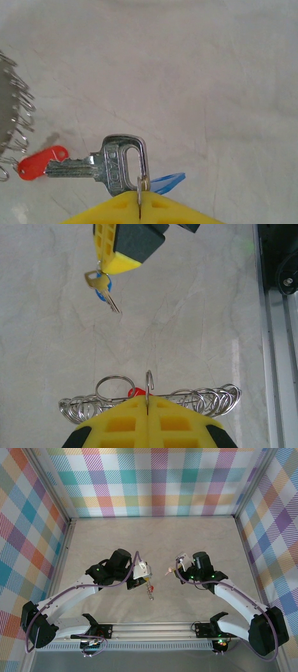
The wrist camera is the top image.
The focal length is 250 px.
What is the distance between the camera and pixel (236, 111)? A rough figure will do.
Around 0.24 m.
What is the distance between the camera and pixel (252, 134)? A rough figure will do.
Around 0.23 m.
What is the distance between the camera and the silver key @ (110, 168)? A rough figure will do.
Around 0.10 m.
